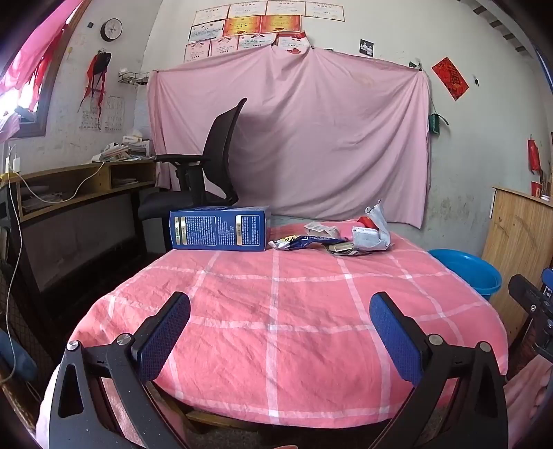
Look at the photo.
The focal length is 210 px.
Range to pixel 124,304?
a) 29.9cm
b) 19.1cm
b
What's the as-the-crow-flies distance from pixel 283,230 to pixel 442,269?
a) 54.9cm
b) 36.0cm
b
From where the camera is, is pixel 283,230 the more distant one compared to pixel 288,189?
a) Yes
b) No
b
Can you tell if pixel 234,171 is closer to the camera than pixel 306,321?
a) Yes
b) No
b
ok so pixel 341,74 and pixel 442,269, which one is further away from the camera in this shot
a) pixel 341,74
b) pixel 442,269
a
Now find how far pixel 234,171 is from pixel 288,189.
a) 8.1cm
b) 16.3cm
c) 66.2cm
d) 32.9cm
d
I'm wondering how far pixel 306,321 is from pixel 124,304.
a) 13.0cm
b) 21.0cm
b
